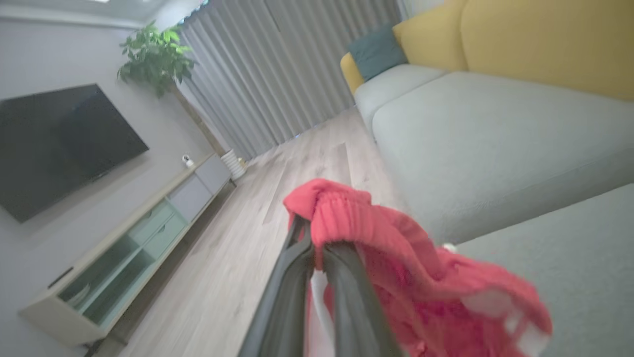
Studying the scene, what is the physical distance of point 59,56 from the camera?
6.355 ft

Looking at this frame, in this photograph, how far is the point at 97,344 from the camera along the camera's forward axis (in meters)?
1.507

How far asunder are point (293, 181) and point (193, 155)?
1.624 metres

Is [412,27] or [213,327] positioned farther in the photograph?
[412,27]

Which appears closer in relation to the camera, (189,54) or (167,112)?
(167,112)

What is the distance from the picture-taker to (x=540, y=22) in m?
0.744

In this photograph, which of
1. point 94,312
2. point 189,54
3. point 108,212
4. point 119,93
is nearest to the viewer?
point 94,312

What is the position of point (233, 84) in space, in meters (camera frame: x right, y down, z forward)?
(-1.212, -1.525, 3.503)

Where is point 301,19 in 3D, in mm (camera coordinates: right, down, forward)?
(-200, -2199, 3091)

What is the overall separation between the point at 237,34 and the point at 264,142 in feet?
4.943

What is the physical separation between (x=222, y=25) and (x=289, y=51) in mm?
939

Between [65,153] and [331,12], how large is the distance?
316.0 cm

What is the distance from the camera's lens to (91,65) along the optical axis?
2202mm

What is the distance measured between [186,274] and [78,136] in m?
1.384

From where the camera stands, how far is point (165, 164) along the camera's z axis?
8.512ft

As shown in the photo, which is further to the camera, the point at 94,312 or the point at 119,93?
the point at 119,93

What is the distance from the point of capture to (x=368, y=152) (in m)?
1.905

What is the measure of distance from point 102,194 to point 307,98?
2672 mm

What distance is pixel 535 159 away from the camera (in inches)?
20.62

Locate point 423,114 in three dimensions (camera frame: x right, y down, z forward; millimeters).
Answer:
(448, -314, 1007)

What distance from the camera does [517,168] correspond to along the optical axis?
0.533m

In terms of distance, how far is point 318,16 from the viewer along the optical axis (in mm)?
3067

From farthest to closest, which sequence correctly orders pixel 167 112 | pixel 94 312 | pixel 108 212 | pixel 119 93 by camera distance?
pixel 167 112 → pixel 119 93 → pixel 108 212 → pixel 94 312
